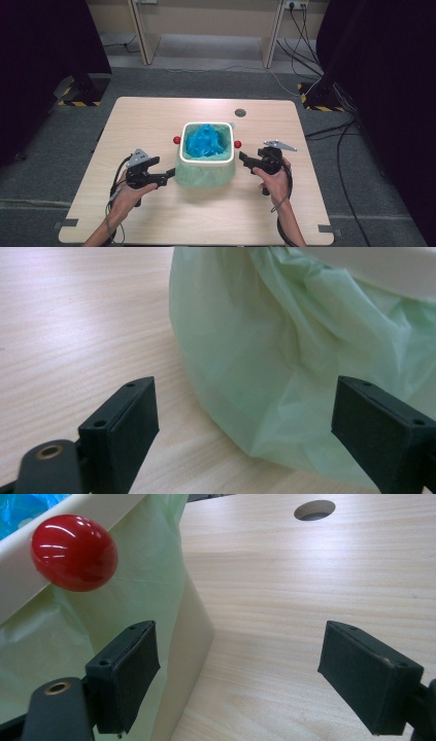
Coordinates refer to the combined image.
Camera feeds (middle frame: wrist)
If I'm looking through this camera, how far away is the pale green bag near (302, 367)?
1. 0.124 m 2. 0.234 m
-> 1
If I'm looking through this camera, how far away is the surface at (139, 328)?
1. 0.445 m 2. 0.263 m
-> 2
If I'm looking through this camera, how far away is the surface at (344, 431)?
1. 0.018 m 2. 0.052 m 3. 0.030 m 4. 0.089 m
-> 4
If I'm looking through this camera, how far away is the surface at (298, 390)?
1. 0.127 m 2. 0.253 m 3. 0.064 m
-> 1
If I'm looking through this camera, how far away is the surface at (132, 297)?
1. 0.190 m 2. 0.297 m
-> 2
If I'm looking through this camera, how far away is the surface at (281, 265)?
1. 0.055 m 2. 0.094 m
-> 2
